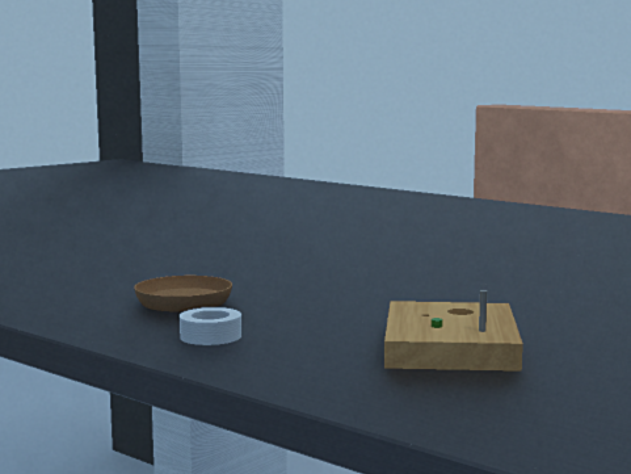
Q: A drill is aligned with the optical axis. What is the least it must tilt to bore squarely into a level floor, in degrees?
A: 80 degrees
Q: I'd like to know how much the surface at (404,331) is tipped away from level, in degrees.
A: 0 degrees
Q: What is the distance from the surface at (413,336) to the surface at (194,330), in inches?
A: 7 inches
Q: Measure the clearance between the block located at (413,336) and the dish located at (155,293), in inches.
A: 7 inches
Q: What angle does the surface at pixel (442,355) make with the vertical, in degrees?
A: 0 degrees
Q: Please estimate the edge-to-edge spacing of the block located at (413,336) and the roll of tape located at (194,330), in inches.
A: 5 inches
